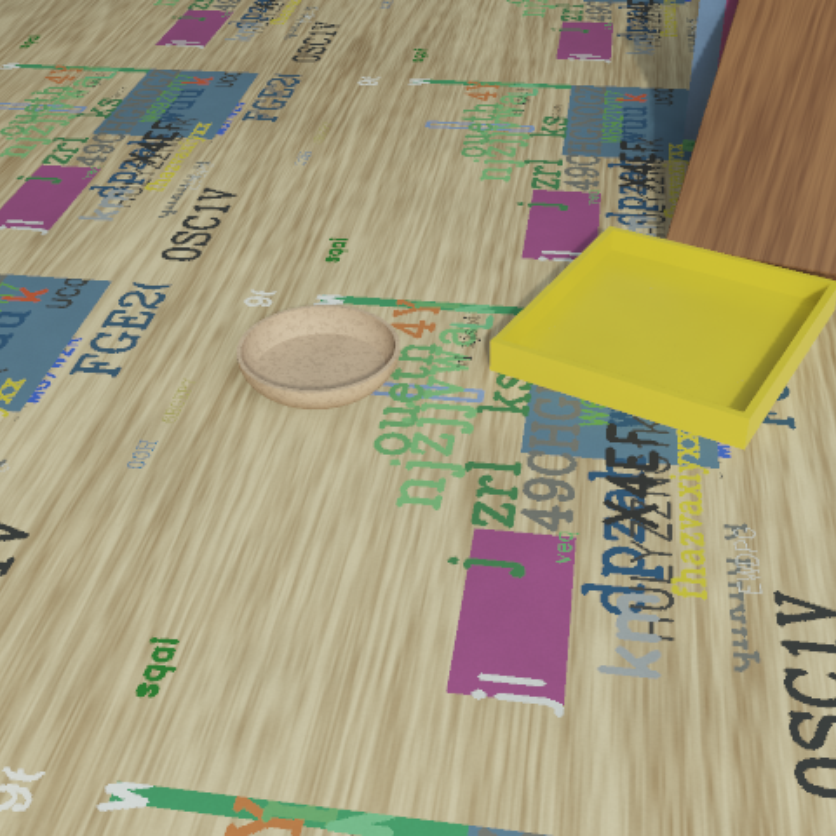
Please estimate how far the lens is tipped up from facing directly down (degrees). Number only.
54

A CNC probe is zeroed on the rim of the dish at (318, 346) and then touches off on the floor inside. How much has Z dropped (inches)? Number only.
0.3

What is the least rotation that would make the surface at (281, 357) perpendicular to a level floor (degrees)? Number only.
90

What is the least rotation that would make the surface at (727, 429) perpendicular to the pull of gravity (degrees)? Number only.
90

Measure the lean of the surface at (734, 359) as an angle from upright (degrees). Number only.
90

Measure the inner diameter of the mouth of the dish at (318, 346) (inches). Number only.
1.9

